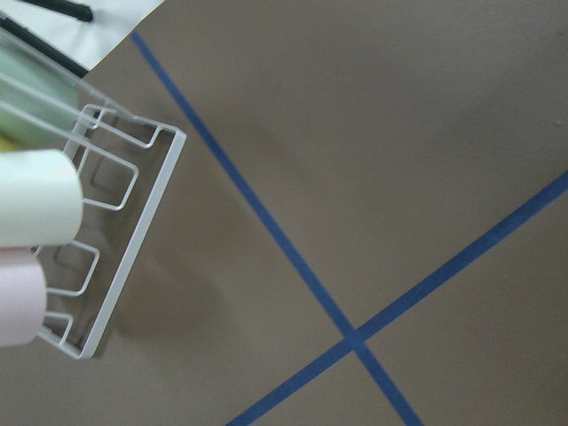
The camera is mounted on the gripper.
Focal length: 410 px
From the look of it, the spot at pixel (x=380, y=19) is 34.3 cm from the camera.
The spot at pixel (x=272, y=266) has a depth from the camera of 32.5 cm.
Between the spot at pixel (x=201, y=259) and the spot at pixel (x=272, y=266), the distance is 6.4 cm.
Looking through the camera, the spot at pixel (x=201, y=259) is about 34.7 cm away.
The camera sees the spot at pixel (x=337, y=19) at a depth of 35.7 cm.
The distance from the camera to the spot at pixel (x=274, y=68) comes out to 36.8 cm.
